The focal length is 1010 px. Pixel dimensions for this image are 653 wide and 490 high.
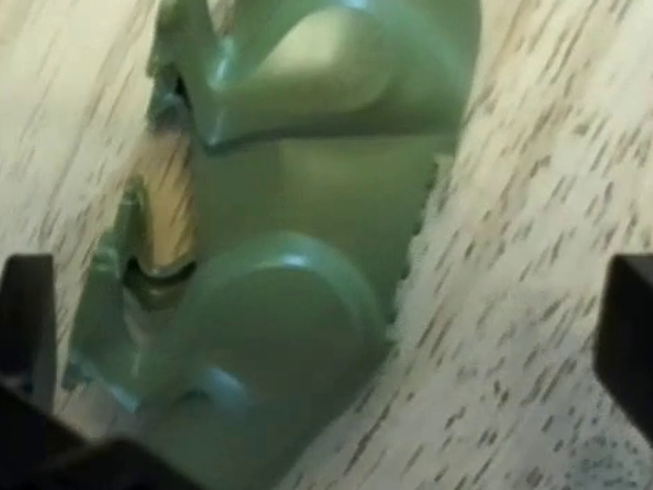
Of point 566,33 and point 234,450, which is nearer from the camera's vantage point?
point 234,450

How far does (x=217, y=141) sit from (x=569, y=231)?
0.080 meters

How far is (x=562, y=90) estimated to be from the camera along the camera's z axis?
0.209 m

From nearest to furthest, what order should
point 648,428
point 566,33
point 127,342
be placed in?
point 648,428
point 127,342
point 566,33

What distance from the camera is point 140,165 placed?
208 millimetres

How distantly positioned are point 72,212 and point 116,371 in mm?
42

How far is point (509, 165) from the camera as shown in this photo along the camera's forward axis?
8.26 inches

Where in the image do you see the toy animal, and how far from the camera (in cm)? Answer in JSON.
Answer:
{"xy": [314, 195], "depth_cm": 16.9}

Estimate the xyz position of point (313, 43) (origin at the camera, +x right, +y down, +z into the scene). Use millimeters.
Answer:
(-2, -32, 161)

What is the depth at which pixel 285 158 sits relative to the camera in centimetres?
16.8

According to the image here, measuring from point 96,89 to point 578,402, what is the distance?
116mm

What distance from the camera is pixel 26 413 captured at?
109 mm

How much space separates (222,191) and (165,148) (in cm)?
4.2

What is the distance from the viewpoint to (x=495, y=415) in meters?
0.216

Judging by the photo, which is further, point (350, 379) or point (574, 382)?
point (574, 382)

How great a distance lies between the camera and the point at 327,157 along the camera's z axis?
0.168m

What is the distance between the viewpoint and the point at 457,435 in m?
0.216

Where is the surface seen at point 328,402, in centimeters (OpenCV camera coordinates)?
(0.0, 2.7, 18.0)
